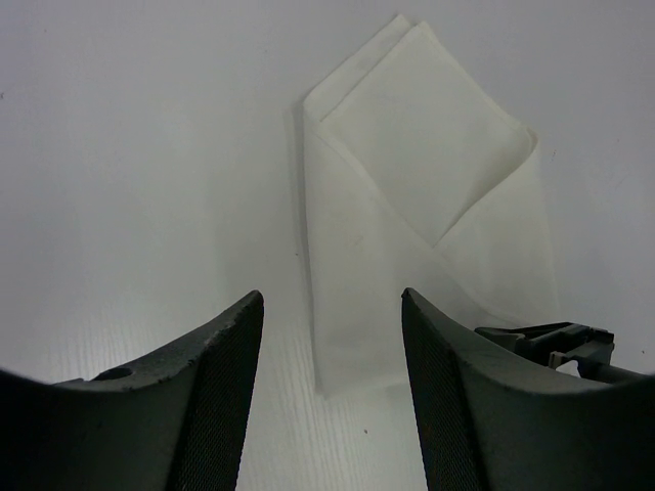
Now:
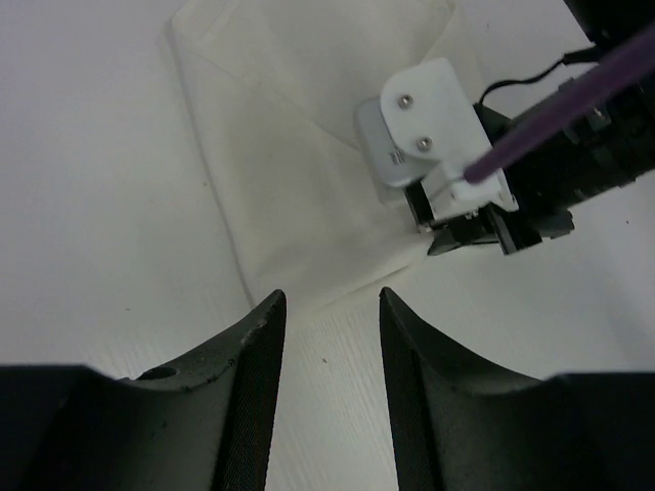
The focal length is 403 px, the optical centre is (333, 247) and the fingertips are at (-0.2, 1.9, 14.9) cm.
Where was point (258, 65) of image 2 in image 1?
[365, 157]
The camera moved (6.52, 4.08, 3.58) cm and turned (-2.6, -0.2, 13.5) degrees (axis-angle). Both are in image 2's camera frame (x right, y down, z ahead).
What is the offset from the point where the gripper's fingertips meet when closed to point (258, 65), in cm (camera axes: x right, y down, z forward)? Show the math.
Match in image 1: (365, 157)
Lens distortion: small
Without the rotation = (365, 157) rotated by (2.6, 0.2, -13.5) degrees = (342, 132)
Shift in x = 342 - 258 = 84 px
Pixels from centre = 342 - 333 = 9 px
Depth = (focal length * move right - pixels from centre * move ahead) / shift = (403 * 6.52 - 9 * 3.58) / 84 = (2627.56 - 32.22) / 84 = 2595.34 / 84 = 30.9 cm
Right of the camera = (x - centre x) * depth / focal length = (258 - 333) * 30.9 / 403 = -5.8 cm
Down from the camera = (y - centre y) * depth / focal length = (65 - 247) * 30.9 / 403 = -14.0 cm
Offset = (right, down, depth) - fingertips = (-5.8, -14.0, 30.9) - (-0.2, 1.9, 14.9) = (-5.6, -15.9, 16.0) cm
Between the fingers? no
